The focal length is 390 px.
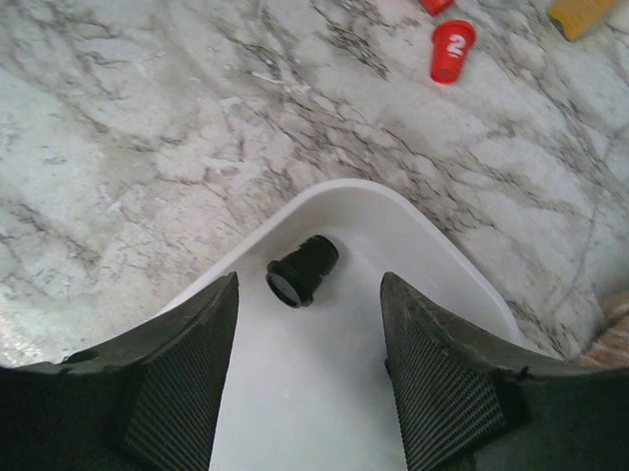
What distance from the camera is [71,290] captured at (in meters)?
0.248

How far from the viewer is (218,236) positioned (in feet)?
0.892

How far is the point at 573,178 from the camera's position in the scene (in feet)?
1.089

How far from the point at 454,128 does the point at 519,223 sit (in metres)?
0.094

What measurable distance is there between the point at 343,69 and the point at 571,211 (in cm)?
22.3

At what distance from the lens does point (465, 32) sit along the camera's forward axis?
12.44 inches

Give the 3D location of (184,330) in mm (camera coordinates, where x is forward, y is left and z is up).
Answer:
(90, 30, -22)

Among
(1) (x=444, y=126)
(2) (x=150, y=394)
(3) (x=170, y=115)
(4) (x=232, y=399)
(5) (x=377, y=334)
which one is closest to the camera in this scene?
(2) (x=150, y=394)

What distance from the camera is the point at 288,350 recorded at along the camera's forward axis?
0.838ft

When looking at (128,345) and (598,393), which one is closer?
(598,393)

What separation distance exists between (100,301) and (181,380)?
7.78 inches

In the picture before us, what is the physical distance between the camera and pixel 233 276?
0.141 metres

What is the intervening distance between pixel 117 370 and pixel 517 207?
0.324 m

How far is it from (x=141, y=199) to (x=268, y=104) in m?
0.119

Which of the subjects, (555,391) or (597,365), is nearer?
(555,391)

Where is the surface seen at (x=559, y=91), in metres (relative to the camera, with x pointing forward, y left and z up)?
(0.356, -0.225, 0.132)

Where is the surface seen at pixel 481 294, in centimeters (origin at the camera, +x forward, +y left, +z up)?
(22.3, -9.6, -3.4)

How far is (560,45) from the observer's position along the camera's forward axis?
0.372 metres

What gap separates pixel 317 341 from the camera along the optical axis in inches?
10.25

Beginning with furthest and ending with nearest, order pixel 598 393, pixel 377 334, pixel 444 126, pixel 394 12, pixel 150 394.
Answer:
pixel 394 12 → pixel 444 126 → pixel 377 334 → pixel 150 394 → pixel 598 393

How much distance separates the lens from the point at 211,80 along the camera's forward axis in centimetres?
30.3

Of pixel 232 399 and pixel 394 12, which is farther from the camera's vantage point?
pixel 394 12

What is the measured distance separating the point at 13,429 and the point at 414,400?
0.086 m
